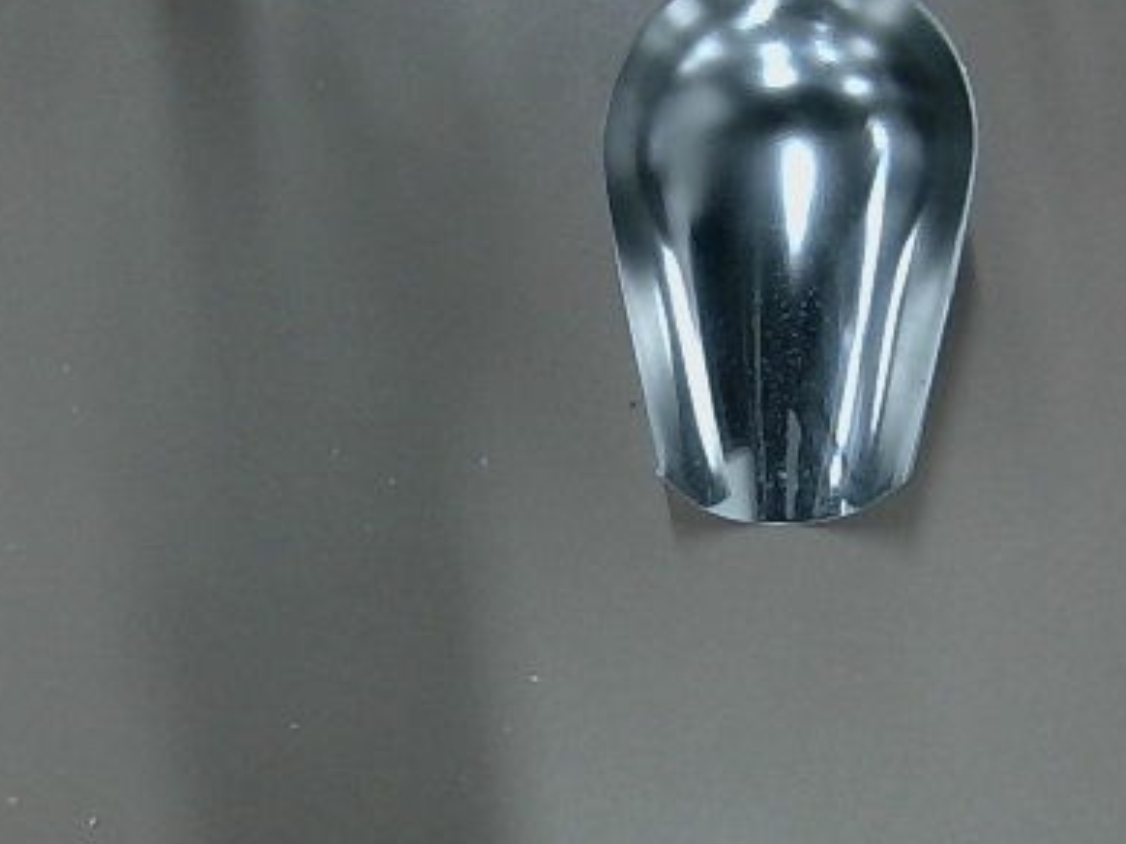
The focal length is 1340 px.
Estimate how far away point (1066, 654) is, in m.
0.38
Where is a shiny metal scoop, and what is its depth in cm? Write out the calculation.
Pixel: (787, 129)
Edges: (607, 172), (970, 172)
Span in the image = 970 − 607 = 363 px
Real span ≈ 9.4 cm
Depth = focal length × real span / span in the image = 1340 × 9.4 / 363 = 34.7 cm
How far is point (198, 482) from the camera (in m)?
0.39
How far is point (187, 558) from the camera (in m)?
0.39
